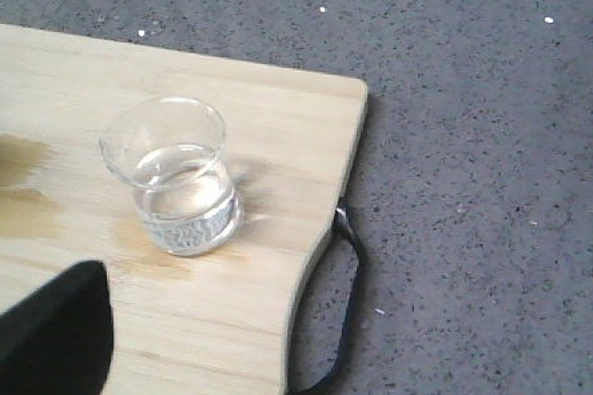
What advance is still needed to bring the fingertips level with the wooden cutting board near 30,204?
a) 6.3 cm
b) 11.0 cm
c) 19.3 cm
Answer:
c
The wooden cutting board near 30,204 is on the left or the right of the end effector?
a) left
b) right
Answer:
a
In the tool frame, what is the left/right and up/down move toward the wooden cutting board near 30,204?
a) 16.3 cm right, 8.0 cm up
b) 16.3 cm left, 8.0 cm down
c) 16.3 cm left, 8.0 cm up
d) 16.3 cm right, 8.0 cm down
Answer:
b
